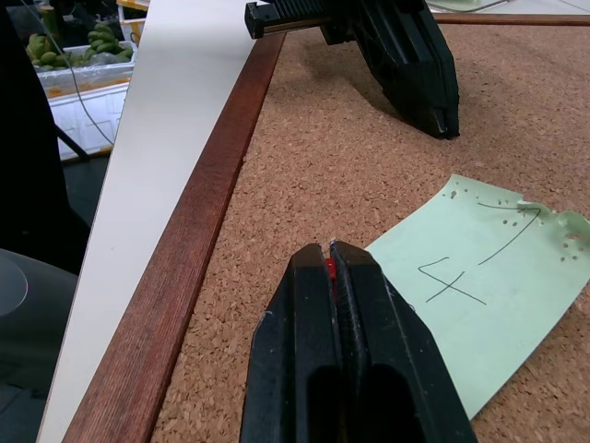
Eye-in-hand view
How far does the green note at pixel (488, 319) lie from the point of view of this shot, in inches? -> Estimated at 3.9 inches.
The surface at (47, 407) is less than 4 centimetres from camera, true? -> no
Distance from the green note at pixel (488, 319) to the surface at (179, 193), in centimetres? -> 11.4 centimetres or so.
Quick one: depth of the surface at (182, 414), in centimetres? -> About 8.4 centimetres from the camera.
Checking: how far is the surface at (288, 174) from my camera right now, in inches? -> 5.7 inches or so.
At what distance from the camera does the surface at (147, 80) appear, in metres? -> It's 0.216 metres away.
